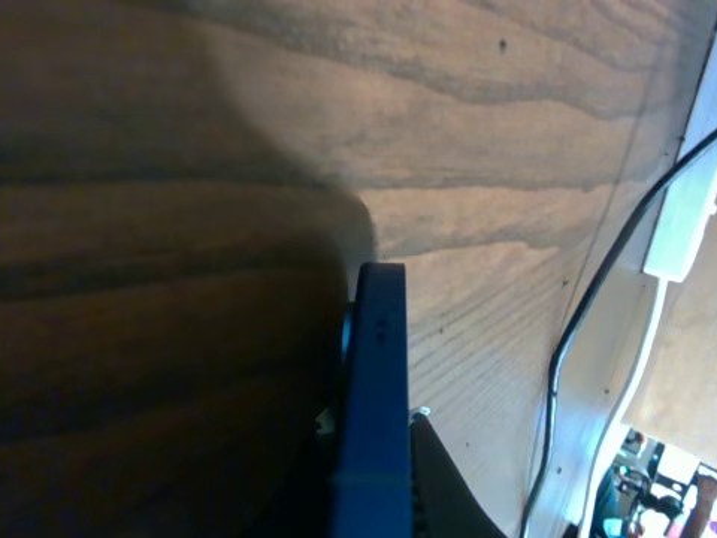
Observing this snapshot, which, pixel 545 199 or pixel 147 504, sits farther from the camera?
pixel 545 199

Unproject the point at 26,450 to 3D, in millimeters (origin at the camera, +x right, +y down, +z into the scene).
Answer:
(-35, 19, 53)

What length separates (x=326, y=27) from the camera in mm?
66

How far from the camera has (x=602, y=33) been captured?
14.4 cm

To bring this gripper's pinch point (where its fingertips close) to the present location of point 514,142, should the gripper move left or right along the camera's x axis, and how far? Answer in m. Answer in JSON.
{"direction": "right", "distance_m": 0.037}

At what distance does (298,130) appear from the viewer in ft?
0.220

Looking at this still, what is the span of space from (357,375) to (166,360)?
2.5 cm

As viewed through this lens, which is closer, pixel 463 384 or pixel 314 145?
pixel 314 145

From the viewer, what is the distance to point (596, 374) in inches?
12.78

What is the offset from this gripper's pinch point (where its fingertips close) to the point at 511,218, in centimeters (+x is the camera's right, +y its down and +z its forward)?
(4.0, -4.8, 3.9)

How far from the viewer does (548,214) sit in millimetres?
156

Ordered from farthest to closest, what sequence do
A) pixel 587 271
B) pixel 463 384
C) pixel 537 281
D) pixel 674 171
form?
pixel 674 171 > pixel 587 271 > pixel 537 281 > pixel 463 384

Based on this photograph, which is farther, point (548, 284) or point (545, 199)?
point (548, 284)

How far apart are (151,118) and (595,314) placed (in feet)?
0.859

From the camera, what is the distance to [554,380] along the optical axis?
227 mm

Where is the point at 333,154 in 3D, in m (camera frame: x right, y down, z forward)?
(-0.004, -0.017, 0.074)

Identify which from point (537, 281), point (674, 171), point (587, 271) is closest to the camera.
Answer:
point (537, 281)

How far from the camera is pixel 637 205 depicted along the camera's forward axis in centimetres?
26.1

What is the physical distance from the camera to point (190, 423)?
6.9cm

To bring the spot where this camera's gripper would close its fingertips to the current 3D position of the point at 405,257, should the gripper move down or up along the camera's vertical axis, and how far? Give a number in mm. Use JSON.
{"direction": "up", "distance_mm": 36}

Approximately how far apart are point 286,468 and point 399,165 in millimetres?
59

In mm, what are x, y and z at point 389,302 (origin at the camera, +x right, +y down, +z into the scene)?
(5, 5, 77)

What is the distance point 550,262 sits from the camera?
172 millimetres

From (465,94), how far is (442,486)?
0.237 ft

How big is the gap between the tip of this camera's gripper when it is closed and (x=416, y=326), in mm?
28

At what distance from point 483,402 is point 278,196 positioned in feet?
0.400
